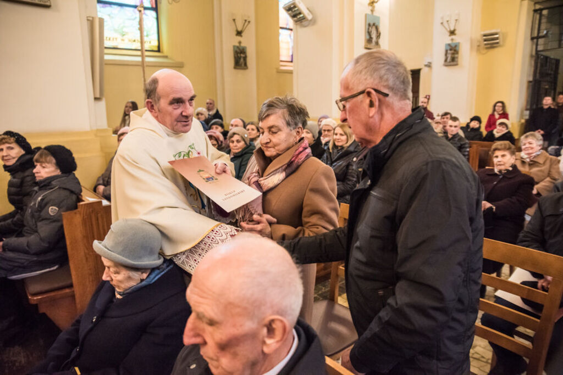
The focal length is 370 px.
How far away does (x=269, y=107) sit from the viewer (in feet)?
6.19

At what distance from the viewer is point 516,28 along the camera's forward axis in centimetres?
990

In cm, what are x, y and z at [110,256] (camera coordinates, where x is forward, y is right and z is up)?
(158, -73, -30)

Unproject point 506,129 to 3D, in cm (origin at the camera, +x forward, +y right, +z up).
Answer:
(689, 417, 107)

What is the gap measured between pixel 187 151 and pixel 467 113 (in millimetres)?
10034

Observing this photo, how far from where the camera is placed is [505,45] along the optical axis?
32.9 feet

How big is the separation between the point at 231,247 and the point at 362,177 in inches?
24.5

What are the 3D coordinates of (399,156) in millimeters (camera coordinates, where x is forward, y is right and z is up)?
(1158, 367, 98)

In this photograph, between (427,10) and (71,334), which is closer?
(71,334)

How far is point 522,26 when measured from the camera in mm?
9875

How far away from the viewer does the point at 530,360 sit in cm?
173

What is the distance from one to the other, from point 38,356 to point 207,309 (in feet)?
8.28

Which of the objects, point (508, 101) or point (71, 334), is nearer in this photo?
point (71, 334)

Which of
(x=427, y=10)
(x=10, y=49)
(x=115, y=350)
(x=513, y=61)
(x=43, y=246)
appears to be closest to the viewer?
(x=115, y=350)

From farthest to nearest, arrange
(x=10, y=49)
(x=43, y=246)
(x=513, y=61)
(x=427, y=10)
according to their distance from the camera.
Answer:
(x=427, y=10) → (x=513, y=61) → (x=10, y=49) → (x=43, y=246)

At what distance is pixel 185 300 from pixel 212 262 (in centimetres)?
91

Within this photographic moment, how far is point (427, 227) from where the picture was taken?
1.02 metres

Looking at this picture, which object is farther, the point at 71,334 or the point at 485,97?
the point at 485,97

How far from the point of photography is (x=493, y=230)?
11.0 ft

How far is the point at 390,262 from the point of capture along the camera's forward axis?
1.17 metres

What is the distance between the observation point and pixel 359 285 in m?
1.26

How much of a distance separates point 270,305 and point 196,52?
10176 mm

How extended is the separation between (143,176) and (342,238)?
96cm
